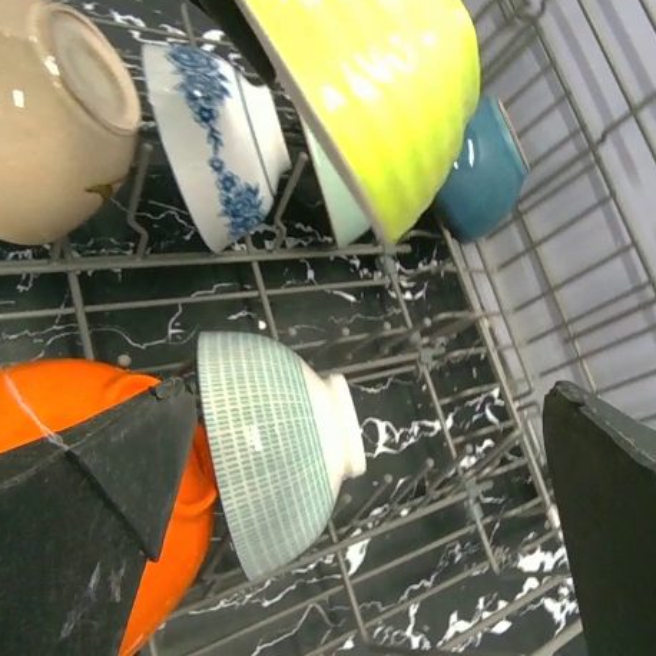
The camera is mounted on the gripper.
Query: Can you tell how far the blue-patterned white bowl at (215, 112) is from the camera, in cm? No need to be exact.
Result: It's 31cm away.
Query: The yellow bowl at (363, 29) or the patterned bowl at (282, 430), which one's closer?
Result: Should be the yellow bowl.
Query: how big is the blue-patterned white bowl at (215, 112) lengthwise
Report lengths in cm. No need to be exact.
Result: Maybe 10cm.
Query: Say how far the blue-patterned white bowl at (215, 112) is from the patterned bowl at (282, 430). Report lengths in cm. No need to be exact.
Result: My estimate is 17cm.
